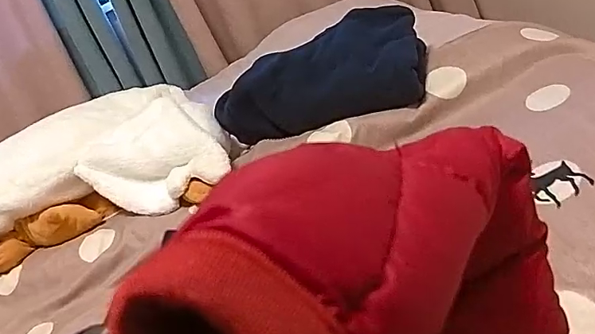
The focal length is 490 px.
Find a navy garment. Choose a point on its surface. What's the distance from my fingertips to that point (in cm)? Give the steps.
Where the fingertips would meet: pixel (246, 257), depth: about 12.9 cm
Navy garment: pixel (366, 64), depth: about 68.8 cm
Ahead = object depth - fingertip depth = 68.8 - 12.9 = 55.9 cm
Right of the fingertips: about 17.8 cm
Down from the fingertips: about -12.0 cm
Distance = sqrt(ahead^2 + right^2 + down^2) = sqrt(55.9^2 + 17.8^2 + (-12.0)^2) = 59.9 cm
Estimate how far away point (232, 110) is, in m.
0.75
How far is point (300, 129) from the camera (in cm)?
72.4
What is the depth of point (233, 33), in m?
1.45
